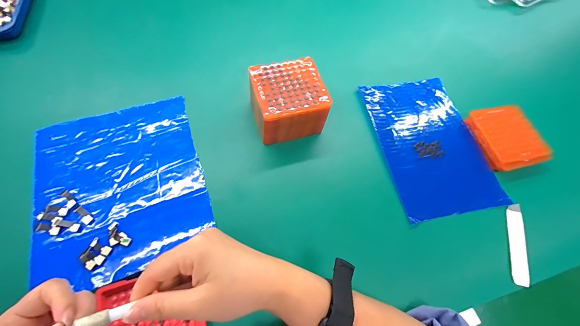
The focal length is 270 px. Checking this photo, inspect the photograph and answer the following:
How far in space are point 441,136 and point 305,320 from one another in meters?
0.33

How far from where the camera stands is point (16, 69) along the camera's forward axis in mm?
469

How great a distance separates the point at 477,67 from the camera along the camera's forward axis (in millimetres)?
470

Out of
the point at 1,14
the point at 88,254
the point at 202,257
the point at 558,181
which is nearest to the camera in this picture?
the point at 202,257

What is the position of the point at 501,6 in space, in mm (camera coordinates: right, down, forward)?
(442, -326, 557)

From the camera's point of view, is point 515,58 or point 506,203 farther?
point 515,58

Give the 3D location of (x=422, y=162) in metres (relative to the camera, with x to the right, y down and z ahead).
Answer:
(0.189, 0.000, 0.380)

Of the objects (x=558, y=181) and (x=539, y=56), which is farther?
(x=539, y=56)

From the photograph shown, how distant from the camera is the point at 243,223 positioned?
12.73 inches

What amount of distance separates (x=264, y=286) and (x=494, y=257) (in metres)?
0.30

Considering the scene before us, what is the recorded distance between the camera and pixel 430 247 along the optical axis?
0.33m

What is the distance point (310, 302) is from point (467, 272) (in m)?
0.22

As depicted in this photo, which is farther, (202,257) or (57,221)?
(57,221)

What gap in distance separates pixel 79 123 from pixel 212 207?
222 mm

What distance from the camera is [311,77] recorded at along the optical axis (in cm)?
35.1

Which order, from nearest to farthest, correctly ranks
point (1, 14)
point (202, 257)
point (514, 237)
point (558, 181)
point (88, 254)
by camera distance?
point (202, 257) < point (88, 254) < point (514, 237) < point (558, 181) < point (1, 14)

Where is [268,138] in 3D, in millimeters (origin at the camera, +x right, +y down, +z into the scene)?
(-29, -33, 360)

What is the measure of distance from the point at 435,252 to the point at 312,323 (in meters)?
0.20

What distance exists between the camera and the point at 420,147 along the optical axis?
0.39 m

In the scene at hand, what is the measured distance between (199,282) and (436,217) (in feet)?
0.98

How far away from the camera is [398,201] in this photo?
1.150ft

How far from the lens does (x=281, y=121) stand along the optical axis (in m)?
0.33

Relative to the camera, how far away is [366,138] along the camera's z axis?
1.273 feet
